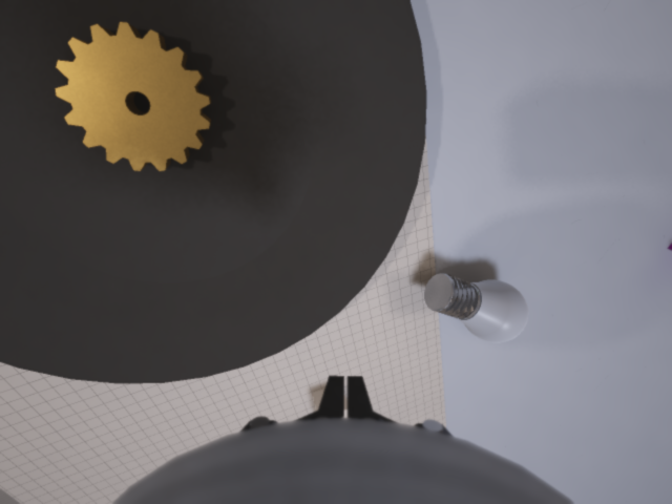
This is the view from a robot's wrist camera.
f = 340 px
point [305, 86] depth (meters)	0.161
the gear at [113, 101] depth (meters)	0.132
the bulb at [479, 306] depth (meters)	0.216
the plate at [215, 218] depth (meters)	0.176
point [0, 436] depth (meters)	0.200
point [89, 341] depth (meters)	0.173
